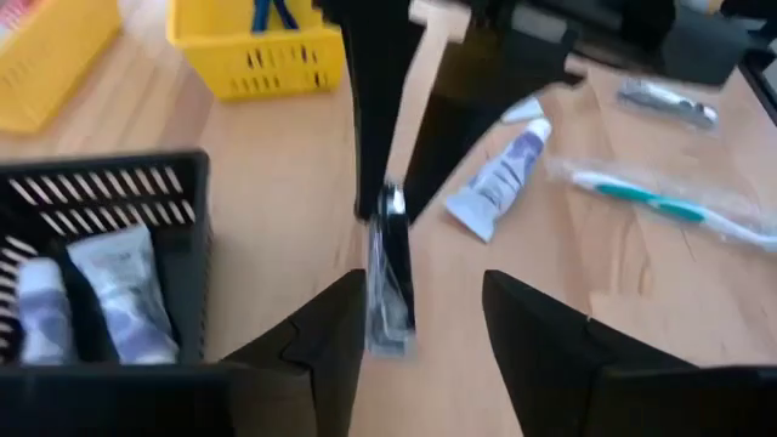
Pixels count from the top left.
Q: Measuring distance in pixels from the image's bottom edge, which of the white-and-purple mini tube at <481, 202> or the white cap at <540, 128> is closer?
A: the white-and-purple mini tube
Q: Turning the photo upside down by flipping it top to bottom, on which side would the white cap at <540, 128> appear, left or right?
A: right
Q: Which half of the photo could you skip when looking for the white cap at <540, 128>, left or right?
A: left
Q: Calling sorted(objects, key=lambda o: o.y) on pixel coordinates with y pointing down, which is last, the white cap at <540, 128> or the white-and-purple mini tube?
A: the white-and-purple mini tube
